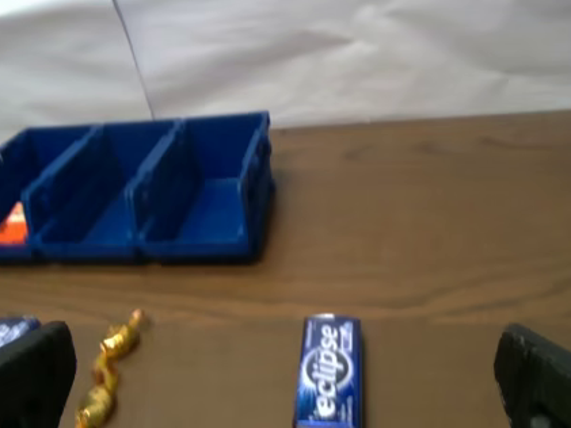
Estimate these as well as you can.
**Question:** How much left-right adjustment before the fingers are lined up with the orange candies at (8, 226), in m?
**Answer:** left by 0.286

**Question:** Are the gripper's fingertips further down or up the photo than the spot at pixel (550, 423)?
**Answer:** up

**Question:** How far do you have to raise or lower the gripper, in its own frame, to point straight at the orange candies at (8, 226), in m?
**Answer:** down by 0.170

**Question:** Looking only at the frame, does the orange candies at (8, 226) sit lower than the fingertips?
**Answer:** no

